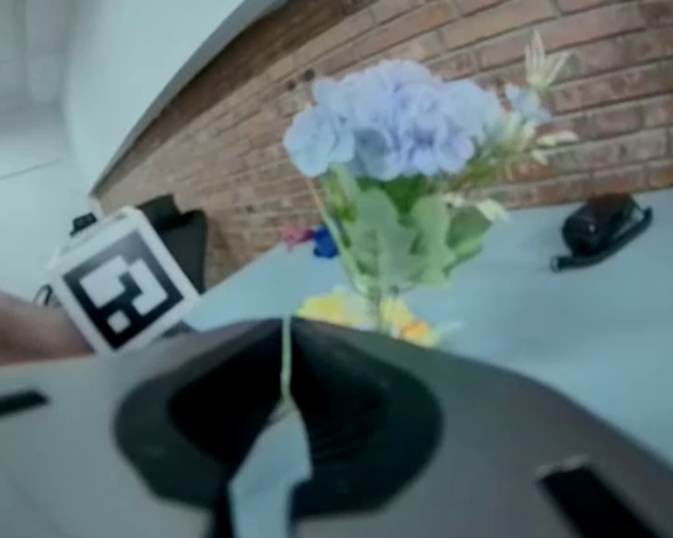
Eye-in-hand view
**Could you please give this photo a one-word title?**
Bouquet

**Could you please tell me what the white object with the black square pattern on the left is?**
It looks like a cube with a printed square marker on its face.

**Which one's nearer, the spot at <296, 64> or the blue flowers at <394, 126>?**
blue flowers at <394, 126>

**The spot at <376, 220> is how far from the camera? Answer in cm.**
12.6

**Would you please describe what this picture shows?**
A gripper is in front of a light blue table with pale blue and yellow flowers on it, with a brick wall behind and a black-and-white patterned marker off to the left.

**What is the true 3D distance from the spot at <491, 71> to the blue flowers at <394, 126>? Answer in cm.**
52.4

